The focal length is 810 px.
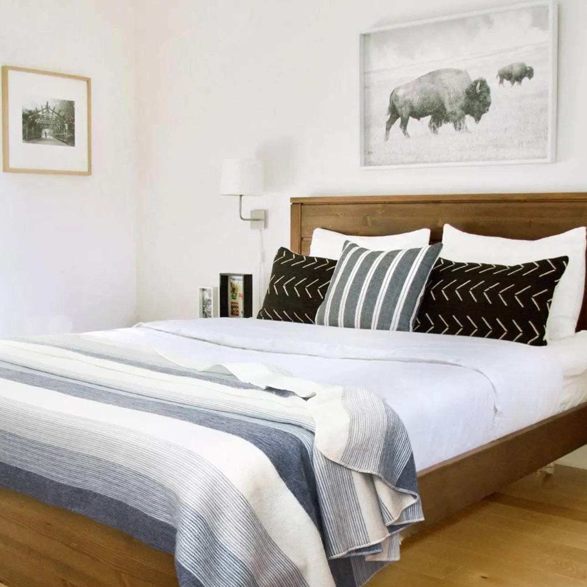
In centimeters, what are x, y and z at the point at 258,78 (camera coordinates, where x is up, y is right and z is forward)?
(117, -19, 448)

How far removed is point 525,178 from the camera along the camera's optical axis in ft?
11.6

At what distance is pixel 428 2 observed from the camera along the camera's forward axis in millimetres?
3789

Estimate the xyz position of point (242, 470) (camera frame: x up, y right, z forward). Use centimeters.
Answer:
(-36, -10, 165)

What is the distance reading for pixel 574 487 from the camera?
3.20 meters

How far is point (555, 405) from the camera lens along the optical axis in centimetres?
284

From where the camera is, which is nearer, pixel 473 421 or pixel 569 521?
pixel 473 421

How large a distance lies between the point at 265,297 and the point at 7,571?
2177mm

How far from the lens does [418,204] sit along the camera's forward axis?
12.4ft

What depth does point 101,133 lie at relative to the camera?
16.2ft

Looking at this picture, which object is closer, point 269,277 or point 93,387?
point 93,387

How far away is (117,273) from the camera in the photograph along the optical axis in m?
5.12

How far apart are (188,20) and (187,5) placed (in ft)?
0.28

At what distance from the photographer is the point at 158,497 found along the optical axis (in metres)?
1.64

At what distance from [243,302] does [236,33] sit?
1.50 m

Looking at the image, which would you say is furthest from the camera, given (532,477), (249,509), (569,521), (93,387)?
(532,477)

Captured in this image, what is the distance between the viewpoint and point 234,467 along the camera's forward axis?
64.9 inches

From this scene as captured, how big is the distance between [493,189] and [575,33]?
27.9 inches

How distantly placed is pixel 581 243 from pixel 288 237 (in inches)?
65.8

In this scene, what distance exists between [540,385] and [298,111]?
2.19 metres

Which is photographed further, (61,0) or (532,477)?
(61,0)

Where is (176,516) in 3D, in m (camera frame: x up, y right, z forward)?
(-0.44, -0.23, 1.58)

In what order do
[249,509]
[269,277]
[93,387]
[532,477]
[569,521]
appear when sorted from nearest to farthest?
[249,509]
[93,387]
[569,521]
[532,477]
[269,277]
